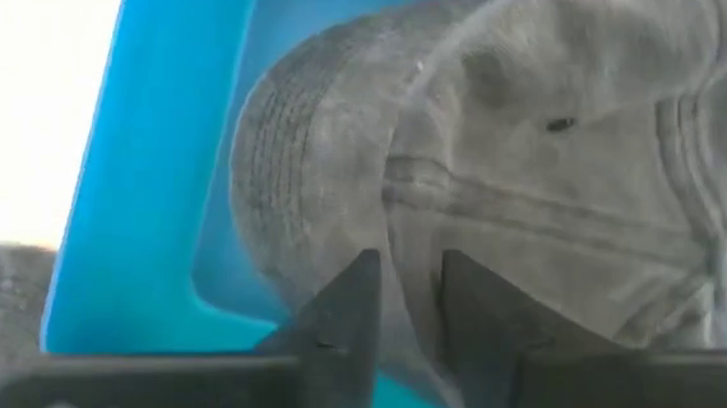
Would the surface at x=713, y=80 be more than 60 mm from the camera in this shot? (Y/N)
Y

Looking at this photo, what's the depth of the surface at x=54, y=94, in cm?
About 18.6 cm

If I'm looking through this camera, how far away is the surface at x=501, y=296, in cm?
About 7.7 cm

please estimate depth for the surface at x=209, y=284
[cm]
About 18.4 cm

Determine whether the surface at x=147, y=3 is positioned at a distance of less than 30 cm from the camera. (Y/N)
Y

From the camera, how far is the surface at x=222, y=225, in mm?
About 181 mm

